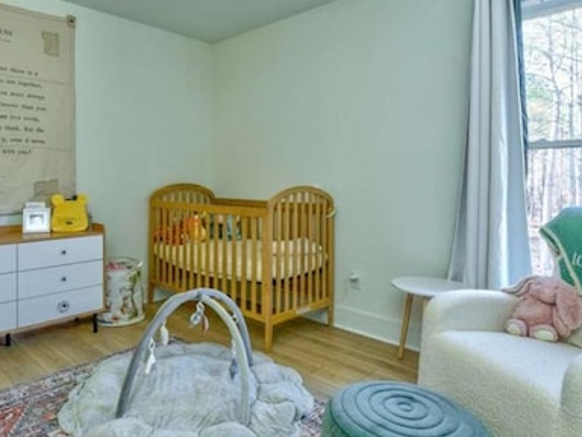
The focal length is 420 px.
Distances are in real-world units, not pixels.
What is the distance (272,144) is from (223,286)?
4.27 feet

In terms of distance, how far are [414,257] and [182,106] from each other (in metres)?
2.30

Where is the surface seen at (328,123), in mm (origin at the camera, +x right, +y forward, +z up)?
(245, 3130, 695)

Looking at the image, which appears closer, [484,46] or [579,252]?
[579,252]

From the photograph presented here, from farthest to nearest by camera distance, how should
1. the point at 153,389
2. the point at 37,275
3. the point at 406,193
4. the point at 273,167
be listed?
the point at 273,167 > the point at 406,193 > the point at 37,275 > the point at 153,389

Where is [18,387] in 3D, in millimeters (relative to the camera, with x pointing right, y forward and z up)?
(-1352, 1925, -841)

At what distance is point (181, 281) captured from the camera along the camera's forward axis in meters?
3.11

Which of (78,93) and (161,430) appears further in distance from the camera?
(78,93)

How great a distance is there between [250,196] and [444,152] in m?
1.61

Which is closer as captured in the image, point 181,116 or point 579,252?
point 579,252

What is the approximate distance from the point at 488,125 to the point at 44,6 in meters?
2.91

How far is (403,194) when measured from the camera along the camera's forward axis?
9.28 feet

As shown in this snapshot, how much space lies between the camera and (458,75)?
259cm

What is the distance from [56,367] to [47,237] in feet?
2.51

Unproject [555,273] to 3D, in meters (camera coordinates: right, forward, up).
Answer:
(1.11, 2.03, -0.23)

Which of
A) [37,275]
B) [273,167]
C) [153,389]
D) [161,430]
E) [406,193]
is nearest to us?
[161,430]

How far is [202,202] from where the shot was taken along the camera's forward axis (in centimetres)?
384

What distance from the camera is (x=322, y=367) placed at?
2.45 m

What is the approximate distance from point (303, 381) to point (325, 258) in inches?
38.7

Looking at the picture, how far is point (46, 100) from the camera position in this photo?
8.78 feet

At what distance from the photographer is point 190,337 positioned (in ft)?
9.03

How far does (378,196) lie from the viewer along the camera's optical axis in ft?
9.62

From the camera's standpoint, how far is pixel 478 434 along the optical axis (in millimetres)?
1326
